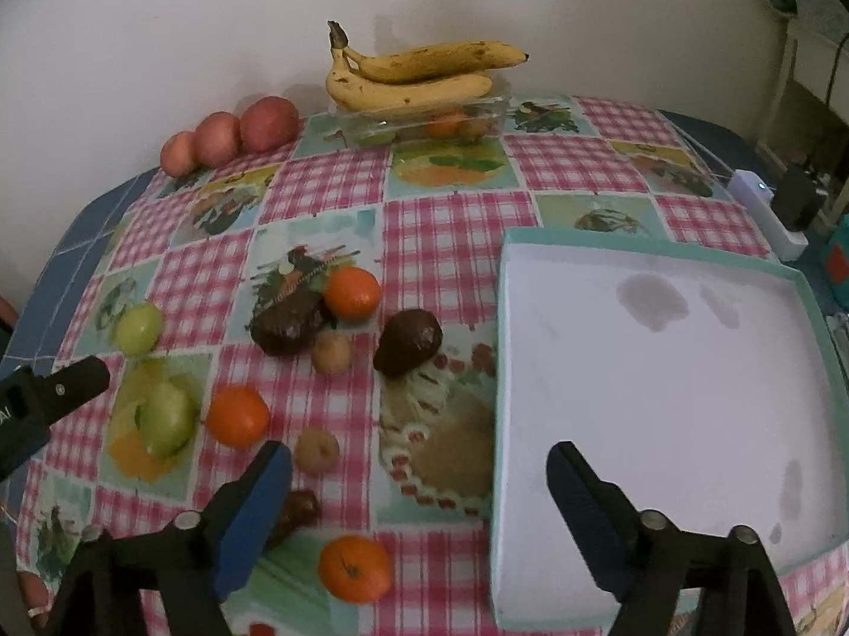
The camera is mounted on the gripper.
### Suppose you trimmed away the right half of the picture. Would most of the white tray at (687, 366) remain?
no

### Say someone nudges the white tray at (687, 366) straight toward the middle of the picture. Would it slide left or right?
left

